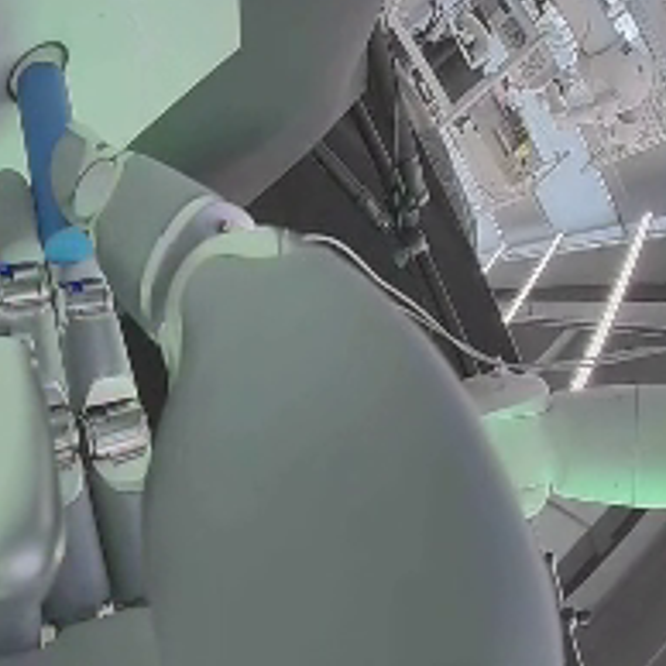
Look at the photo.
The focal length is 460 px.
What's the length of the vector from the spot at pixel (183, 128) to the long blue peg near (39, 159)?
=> about 16.4 centimeters
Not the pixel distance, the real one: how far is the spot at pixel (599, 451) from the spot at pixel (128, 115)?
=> about 45.0 centimeters
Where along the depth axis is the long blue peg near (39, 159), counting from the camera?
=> about 10.6 centimeters
